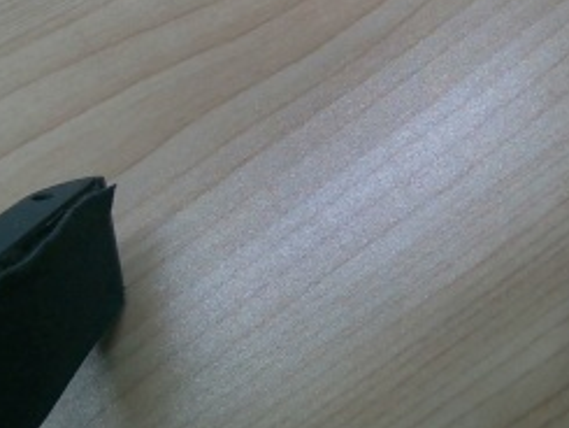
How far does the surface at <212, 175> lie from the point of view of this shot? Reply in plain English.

Seen from the camera, the surface at <212, 175> lies at a depth of 108 mm.

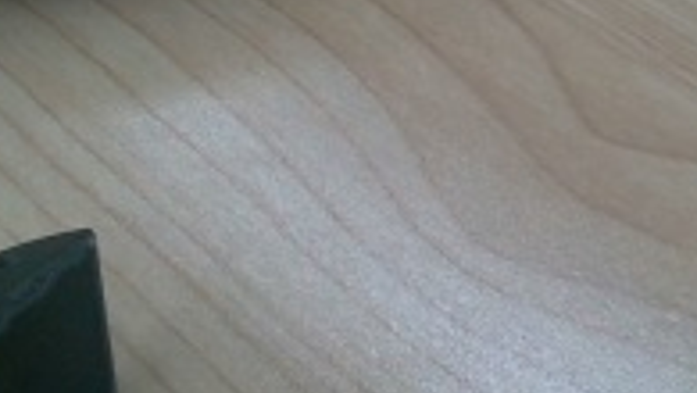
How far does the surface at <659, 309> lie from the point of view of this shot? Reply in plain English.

Seen from the camera, the surface at <659, 309> lies at a depth of 98 mm.

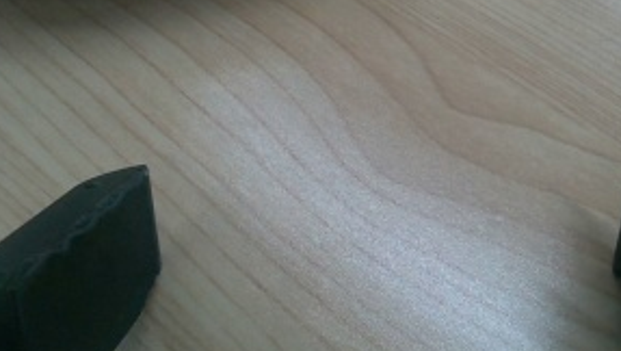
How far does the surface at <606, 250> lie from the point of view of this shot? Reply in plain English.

Seen from the camera, the surface at <606, 250> lies at a depth of 95 mm.

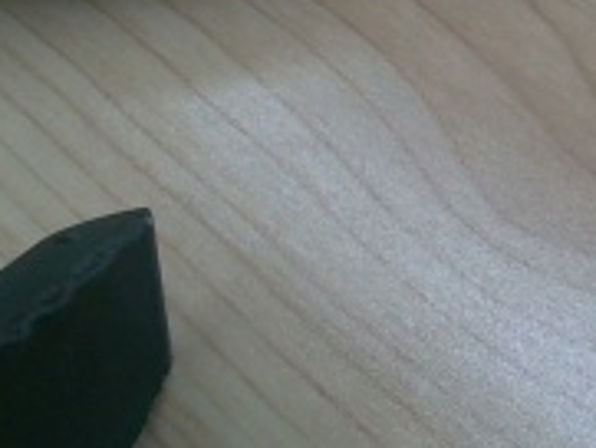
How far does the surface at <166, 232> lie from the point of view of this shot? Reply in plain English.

Seen from the camera, the surface at <166, 232> lies at a depth of 112 mm.

